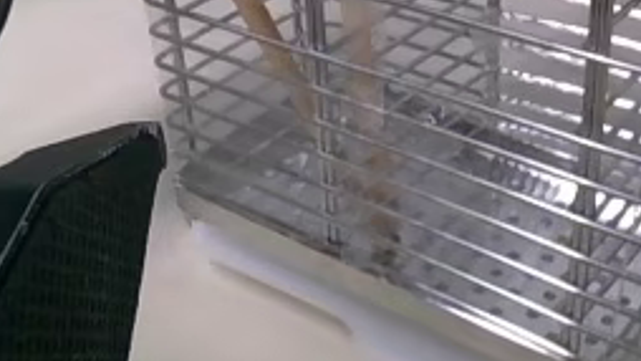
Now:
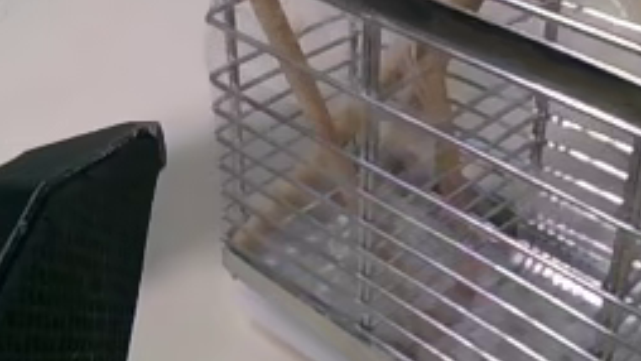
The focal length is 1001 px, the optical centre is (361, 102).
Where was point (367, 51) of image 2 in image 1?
out of view
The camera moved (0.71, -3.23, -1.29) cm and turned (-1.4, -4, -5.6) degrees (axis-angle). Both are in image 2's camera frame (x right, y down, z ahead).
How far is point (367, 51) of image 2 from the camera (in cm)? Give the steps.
In image 1: out of view, so can't triangulate
Depth by eye: about 23.6 cm
